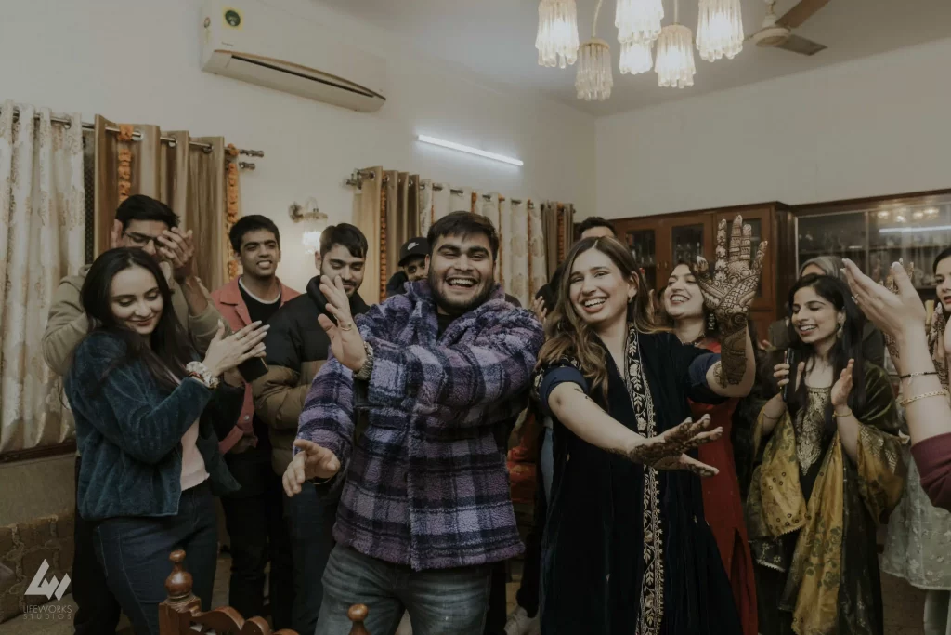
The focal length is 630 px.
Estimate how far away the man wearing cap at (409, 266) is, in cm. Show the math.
Edge pixels: (421, 236), (399, 293)
True size ≈ 26.3 cm
Apparent size = sqrt((421 - 399)^2 + (293 - 236)^2) = 61 px
Depth = focal length * true size / apparent size = 630 * 26.3 / 61 = 271.6 cm
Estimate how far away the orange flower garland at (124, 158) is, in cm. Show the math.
Edge pixels: (126, 124), (123, 201)
True size ≈ 34.9 cm
Apparent size = sqrt((126 - 123)^2 + (201 - 124)^2) = 77 px
Depth = focal length * true size / apparent size = 630 * 34.9 / 77 = 285.5 cm
